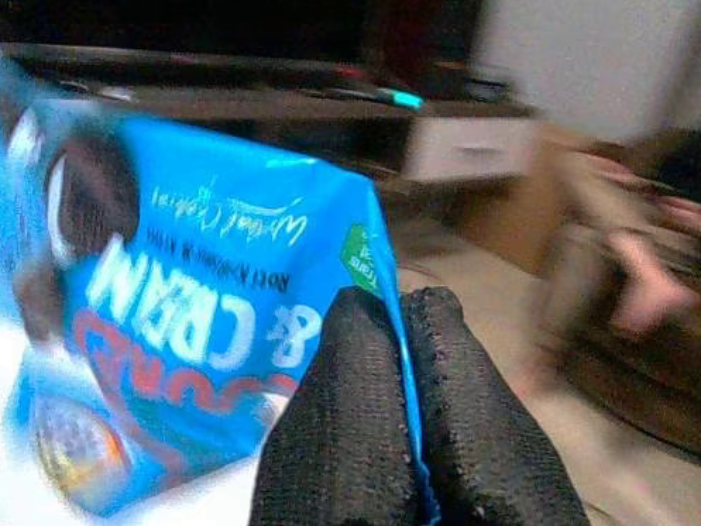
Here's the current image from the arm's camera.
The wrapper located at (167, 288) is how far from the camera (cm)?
Approximately 13.5 cm.
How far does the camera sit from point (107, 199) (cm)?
Approximately 14.3 cm.
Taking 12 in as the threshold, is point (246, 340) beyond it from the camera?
No.
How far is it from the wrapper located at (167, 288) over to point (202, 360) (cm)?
Approximately 1.9 cm.
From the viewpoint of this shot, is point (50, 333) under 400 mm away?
Yes.
